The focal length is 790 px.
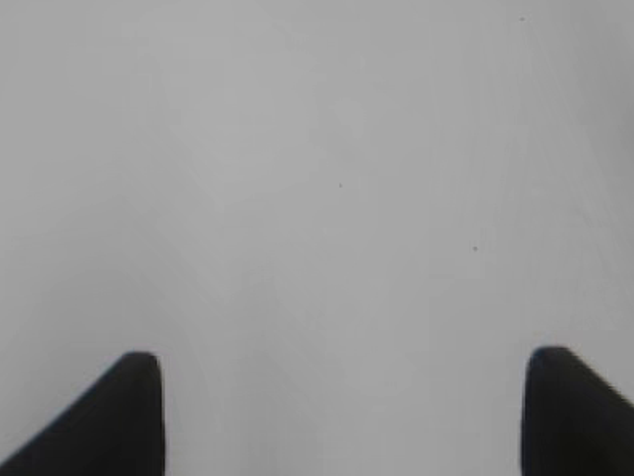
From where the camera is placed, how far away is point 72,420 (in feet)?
0.326

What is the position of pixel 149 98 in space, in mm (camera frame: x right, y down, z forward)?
(-102, -85, 477)

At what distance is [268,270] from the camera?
0.407 metres

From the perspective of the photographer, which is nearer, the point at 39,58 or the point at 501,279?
the point at 501,279

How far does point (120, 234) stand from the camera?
0.417 m

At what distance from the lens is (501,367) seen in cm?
38.2

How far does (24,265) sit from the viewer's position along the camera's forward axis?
40.3 cm

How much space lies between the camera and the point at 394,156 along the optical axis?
1.505 ft

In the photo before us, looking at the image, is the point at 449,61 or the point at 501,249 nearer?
the point at 501,249

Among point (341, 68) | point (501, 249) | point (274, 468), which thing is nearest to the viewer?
point (274, 468)

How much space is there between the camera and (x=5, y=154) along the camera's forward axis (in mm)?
444

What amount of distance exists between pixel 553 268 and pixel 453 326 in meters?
0.067

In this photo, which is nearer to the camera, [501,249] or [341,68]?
[501,249]

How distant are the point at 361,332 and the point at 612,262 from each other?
0.474 feet

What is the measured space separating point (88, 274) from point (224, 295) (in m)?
0.070

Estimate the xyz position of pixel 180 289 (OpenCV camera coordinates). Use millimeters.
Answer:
(-69, 25, 399)

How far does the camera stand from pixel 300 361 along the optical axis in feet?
1.242

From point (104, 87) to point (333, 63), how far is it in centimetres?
14.5

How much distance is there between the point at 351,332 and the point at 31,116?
23.1 cm

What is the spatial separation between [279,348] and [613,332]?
0.547 ft

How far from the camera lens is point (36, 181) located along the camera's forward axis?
43.4cm

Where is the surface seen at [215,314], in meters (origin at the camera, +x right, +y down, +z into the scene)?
(-0.050, 0.037, 0.391)

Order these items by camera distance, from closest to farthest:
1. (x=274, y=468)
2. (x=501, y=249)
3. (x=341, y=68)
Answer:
(x=274, y=468), (x=501, y=249), (x=341, y=68)
